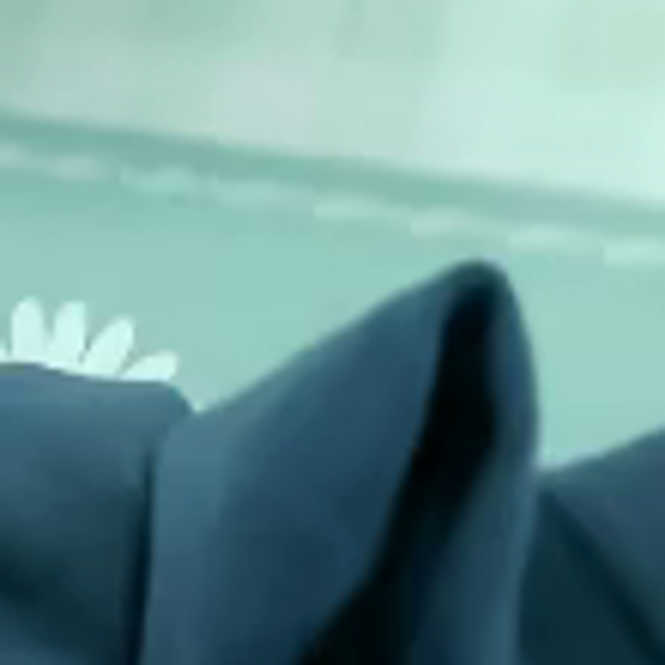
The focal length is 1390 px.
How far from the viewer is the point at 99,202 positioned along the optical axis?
54.4 cm

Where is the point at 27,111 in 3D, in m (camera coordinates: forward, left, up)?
(0.554, 0.123, 0.089)

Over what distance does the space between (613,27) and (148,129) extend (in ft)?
0.579

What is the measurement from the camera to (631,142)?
528 mm

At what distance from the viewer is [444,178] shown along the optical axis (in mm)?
532

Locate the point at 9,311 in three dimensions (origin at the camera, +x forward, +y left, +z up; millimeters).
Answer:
(539, 127, 9)

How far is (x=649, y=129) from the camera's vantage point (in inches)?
20.81

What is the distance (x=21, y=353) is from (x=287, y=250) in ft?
0.365

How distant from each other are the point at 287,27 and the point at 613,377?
0.599 ft

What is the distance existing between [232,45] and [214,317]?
10.8cm

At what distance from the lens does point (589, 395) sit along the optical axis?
1.672 feet

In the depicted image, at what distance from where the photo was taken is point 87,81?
0.554m

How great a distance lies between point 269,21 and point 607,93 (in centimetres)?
13.0

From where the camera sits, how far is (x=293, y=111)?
0.544 m

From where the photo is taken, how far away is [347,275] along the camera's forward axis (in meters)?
0.528

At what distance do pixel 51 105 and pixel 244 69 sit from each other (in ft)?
0.259

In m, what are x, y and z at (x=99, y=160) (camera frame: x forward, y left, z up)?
(0.547, 0.092, 0.069)

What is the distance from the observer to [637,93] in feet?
1.745
